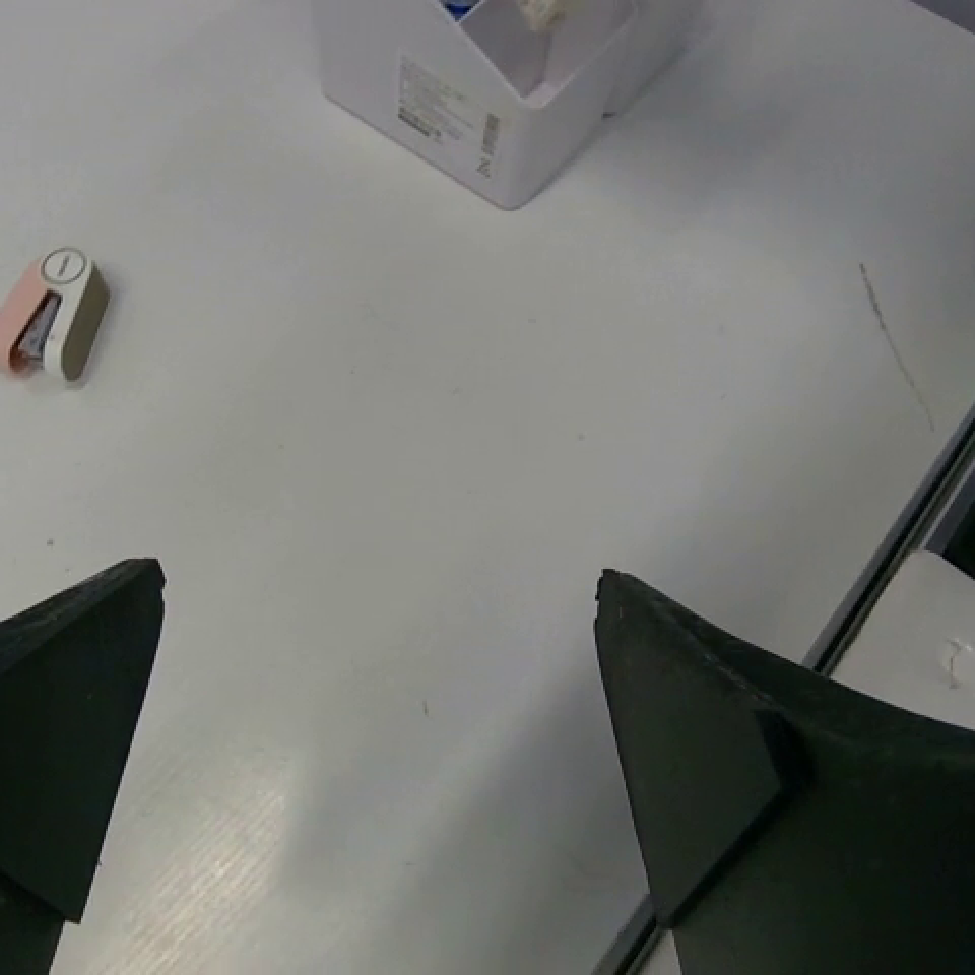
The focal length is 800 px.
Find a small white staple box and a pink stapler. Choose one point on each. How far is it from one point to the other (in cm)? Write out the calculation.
Small white staple box: at (498, 100), depth: about 36.6 cm
Pink stapler: at (47, 319), depth: about 36.7 cm
Gap across the image: about 23.2 cm
Depth gap = 36.7 - 36.6 = 0.1 cm
Straight-line distance = sqrt(gap across the image^2 + depth gap^2) = sqrt(23.2^2 + 0.1^2) = 23.2 cm
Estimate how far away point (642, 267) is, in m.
0.417
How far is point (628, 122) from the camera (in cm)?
45.5
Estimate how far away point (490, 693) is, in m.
0.330
